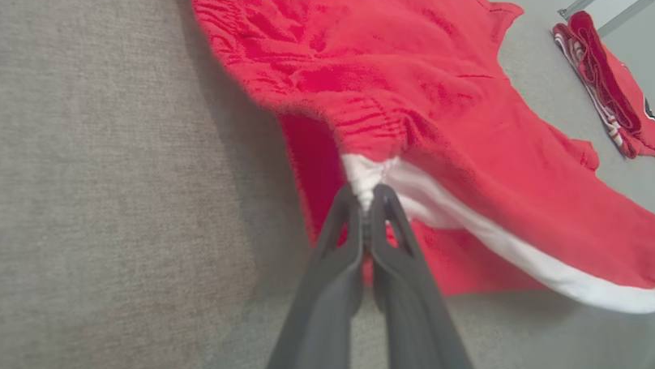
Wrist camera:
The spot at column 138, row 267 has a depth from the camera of 0.13 m.
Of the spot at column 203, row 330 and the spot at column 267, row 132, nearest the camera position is the spot at column 203, row 330.
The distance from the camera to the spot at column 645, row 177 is 0.41 m.
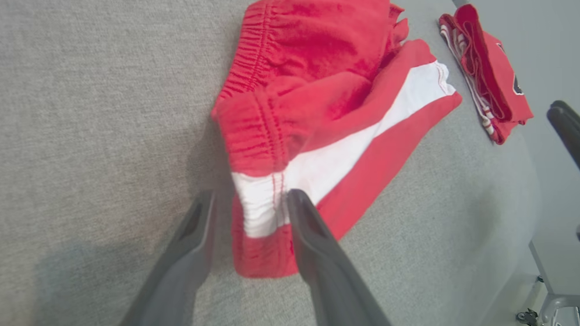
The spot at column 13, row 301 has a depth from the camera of 0.09 m.
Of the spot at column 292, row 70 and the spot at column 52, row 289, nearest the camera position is the spot at column 52, row 289.
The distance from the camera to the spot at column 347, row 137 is 0.16 m.
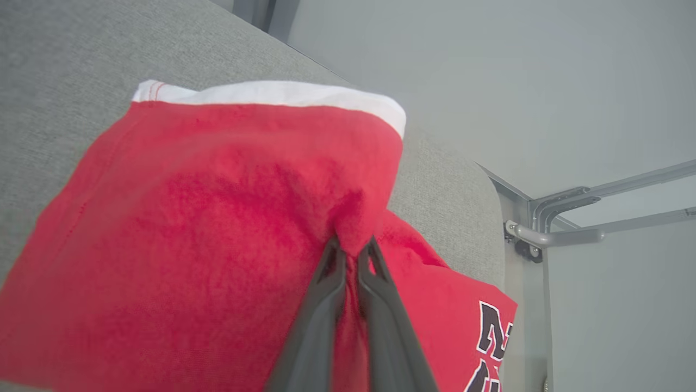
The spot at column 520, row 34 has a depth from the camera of 0.45 m.
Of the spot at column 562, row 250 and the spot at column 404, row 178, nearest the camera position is the spot at column 404, row 178.
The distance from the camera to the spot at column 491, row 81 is 0.54 m.
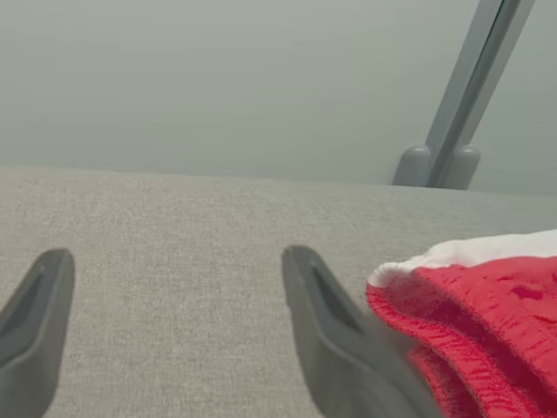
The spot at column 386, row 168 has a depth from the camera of 0.78 m.
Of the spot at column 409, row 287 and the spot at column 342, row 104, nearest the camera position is the spot at column 409, row 287.
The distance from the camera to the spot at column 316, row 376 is 0.09 m.
